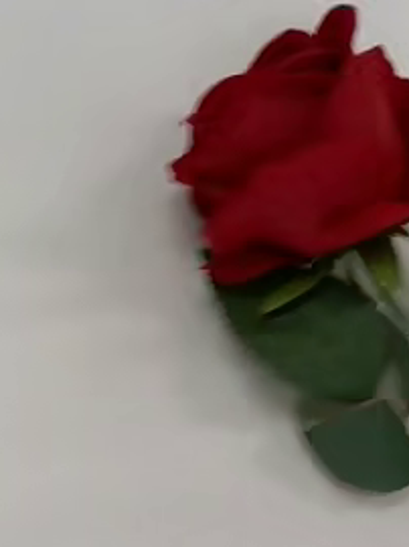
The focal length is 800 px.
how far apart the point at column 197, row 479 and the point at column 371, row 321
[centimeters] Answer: 7.7
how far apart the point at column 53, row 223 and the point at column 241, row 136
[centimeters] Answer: 7.2
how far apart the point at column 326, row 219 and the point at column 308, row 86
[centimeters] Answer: 3.8
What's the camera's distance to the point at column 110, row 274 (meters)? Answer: 0.266
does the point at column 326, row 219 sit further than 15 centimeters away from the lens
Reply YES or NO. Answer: YES
